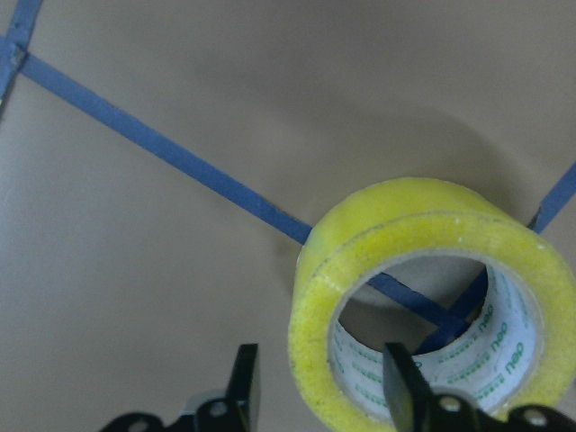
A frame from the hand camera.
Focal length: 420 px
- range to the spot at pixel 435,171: 0.19 meters
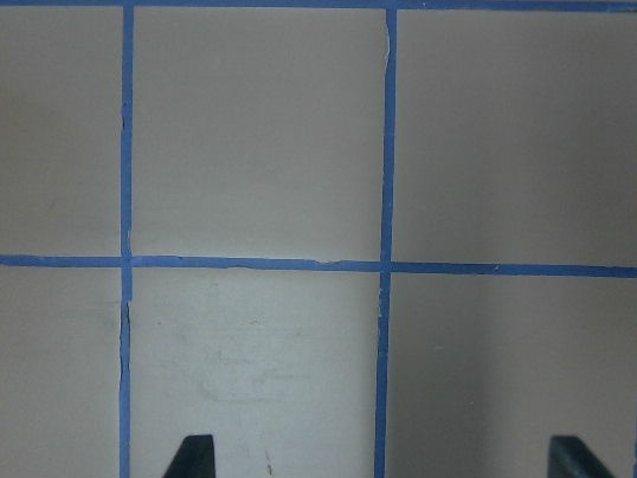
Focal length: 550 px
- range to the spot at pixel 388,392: 0.50 meters
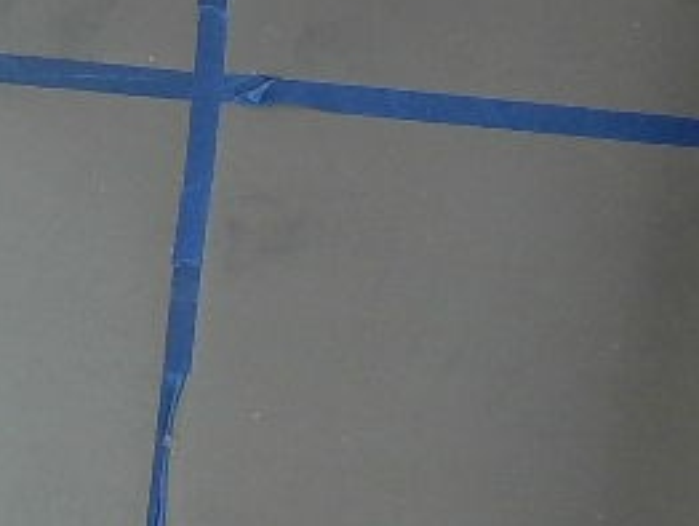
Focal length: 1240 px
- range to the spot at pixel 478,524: 0.46 meters
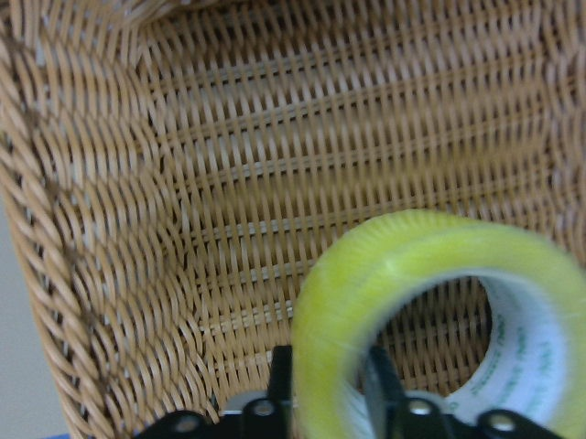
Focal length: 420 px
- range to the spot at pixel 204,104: 0.19 meters
